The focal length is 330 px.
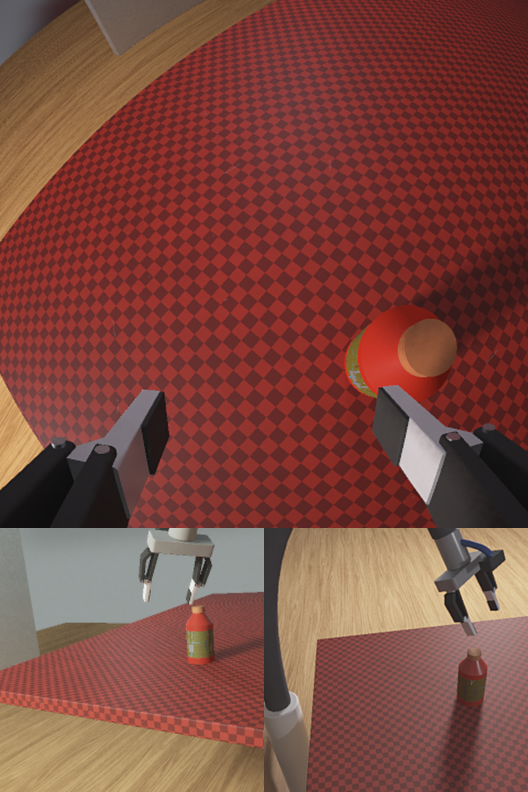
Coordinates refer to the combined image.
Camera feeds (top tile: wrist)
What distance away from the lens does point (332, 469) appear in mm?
242

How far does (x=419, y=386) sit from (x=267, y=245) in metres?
0.20

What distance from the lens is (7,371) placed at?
31.0cm

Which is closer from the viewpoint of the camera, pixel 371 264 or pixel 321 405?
pixel 321 405

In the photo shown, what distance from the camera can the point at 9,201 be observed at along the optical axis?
59.20 inches

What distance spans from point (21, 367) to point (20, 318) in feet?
0.21

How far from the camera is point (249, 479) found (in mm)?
247

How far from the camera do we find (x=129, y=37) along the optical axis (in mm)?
1787

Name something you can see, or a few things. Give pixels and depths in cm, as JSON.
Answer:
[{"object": "bottle", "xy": [396, 355], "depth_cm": 16.5}]

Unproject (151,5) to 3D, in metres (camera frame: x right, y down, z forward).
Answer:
(-0.788, -1.841, 1.716)

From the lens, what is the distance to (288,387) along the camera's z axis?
273 millimetres

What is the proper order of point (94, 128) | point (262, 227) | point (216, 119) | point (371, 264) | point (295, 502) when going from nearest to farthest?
point (295, 502) < point (371, 264) < point (262, 227) < point (216, 119) < point (94, 128)

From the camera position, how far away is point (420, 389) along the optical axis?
0.17 meters

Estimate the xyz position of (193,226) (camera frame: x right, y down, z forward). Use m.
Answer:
(-0.074, -0.039, 0.340)

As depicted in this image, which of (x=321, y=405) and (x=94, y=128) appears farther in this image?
(x=94, y=128)

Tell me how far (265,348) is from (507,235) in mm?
289

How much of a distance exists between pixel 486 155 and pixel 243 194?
0.31m

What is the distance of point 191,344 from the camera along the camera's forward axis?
29.7cm
